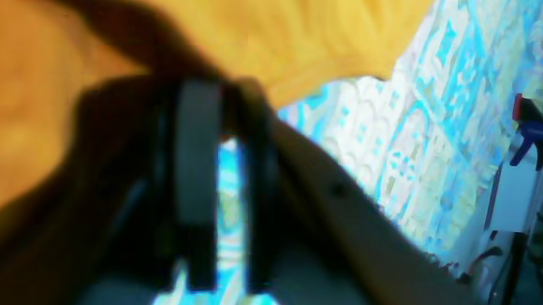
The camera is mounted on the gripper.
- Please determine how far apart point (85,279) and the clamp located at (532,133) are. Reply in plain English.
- Point (85,279) and the clamp located at (532,133) sit about 75.0 cm from each other.
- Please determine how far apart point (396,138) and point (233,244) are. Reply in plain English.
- Point (396,138) and point (233,244) sit about 16.4 cm from each other.
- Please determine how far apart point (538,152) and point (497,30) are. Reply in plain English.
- Point (538,152) and point (497,30) sit about 32.5 cm from each other.
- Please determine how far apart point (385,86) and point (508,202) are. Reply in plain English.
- Point (385,86) and point (508,202) sit about 60.9 cm from each other.
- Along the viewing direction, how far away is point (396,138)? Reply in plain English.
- Point (396,138) is at a depth of 31.8 cm.
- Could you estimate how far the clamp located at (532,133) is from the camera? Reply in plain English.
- The camera is separated from the clamp located at (532,133) by 71.7 cm.
